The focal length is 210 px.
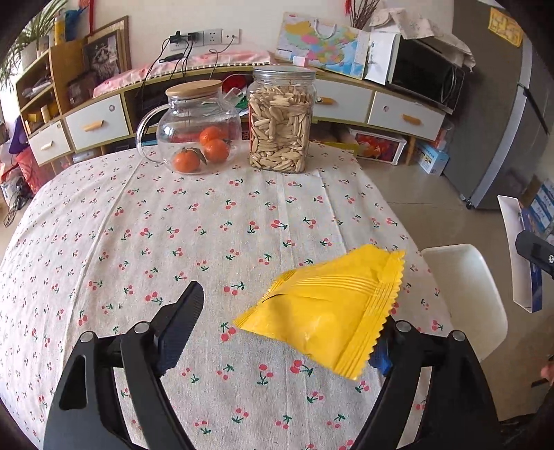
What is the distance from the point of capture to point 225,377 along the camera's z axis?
0.13m

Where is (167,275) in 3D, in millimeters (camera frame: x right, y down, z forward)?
(-103, 46, 189)

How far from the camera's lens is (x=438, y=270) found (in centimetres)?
33.9

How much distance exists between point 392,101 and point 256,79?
0.81m

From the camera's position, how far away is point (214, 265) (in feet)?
0.66

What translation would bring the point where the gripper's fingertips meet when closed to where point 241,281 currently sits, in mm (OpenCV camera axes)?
(-29, 14, 61)

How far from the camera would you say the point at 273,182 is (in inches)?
11.35

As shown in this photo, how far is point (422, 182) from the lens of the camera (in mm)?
913

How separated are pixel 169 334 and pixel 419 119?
117.4 cm

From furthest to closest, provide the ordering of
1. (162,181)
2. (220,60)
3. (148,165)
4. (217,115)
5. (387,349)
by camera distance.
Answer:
1. (220,60)
2. (148,165)
3. (162,181)
4. (217,115)
5. (387,349)

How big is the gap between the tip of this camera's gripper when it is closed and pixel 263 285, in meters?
0.06

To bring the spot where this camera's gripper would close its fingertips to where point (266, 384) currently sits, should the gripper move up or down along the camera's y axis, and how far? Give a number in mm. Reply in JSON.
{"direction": "down", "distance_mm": 84}

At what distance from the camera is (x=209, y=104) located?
0.25 m

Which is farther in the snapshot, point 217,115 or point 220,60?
point 220,60

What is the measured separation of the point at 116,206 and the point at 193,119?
162 mm

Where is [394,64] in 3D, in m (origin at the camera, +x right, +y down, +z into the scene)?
(0.475, -0.641, 0.542)

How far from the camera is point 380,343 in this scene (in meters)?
0.07

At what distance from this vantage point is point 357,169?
13.38 inches

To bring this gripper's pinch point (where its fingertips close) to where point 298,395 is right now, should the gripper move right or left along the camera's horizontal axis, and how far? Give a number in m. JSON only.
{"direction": "right", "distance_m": 0.020}

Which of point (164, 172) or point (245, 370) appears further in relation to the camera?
point (164, 172)

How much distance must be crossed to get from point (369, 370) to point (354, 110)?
91.2 cm

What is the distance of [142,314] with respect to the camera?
159mm

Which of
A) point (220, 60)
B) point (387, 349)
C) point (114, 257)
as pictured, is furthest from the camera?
point (220, 60)

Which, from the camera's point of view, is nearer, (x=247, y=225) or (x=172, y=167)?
(x=247, y=225)

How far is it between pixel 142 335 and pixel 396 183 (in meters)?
1.06

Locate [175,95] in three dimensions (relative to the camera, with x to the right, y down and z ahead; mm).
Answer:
(-130, -179, 223)

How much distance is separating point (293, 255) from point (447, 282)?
43.2 cm
